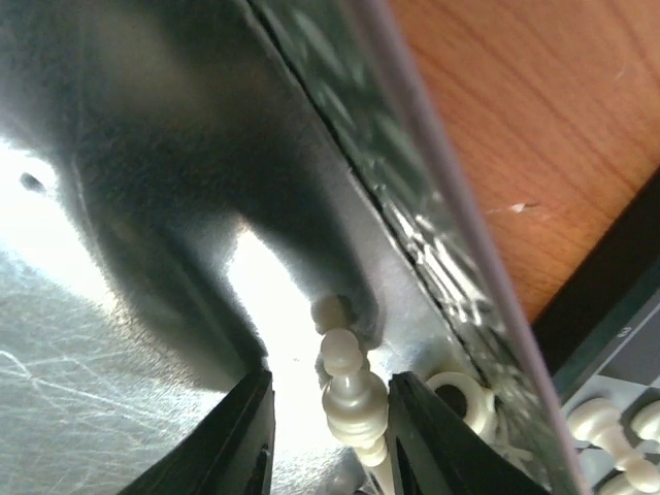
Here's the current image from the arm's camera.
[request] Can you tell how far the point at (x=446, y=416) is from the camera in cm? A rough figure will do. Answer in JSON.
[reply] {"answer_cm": 7}
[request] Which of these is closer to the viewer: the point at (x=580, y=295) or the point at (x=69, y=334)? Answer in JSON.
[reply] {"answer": "point at (x=69, y=334)"}
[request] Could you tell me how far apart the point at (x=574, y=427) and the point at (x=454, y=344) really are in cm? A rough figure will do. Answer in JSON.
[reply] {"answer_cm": 5}
